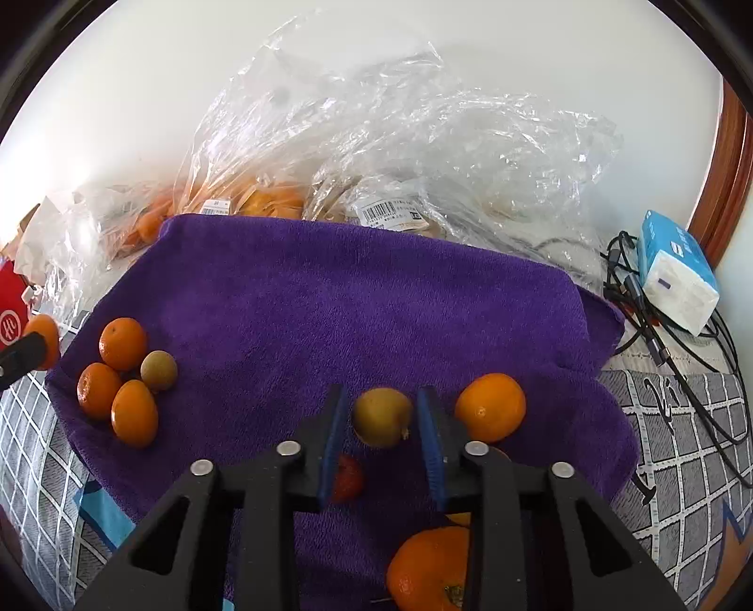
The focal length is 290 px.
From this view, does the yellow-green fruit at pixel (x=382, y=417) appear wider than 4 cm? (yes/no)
No
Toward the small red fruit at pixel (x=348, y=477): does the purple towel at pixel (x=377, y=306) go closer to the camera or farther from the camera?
Closer
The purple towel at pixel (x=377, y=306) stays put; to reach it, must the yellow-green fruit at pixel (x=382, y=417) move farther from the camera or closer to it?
Farther
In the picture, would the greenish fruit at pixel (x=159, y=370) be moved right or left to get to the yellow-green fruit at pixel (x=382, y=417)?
Right
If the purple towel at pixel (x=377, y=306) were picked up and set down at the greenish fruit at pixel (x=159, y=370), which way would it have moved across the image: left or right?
Left
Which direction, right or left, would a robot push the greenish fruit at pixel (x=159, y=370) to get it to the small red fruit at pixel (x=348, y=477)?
Right
